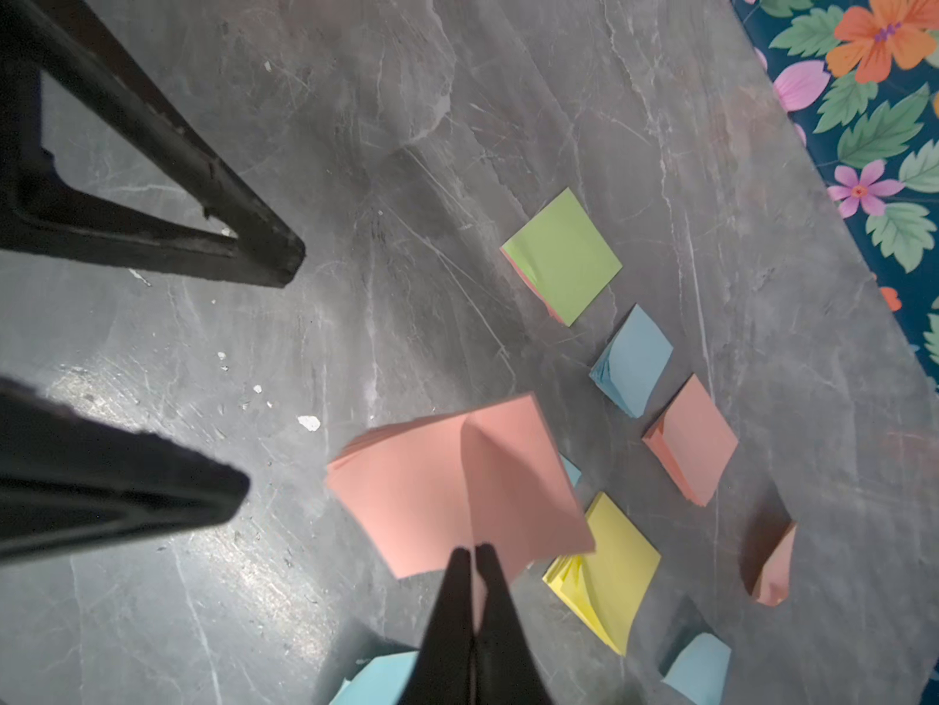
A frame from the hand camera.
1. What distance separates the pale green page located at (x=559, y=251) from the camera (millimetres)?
305
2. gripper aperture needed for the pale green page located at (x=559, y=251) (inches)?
2.9
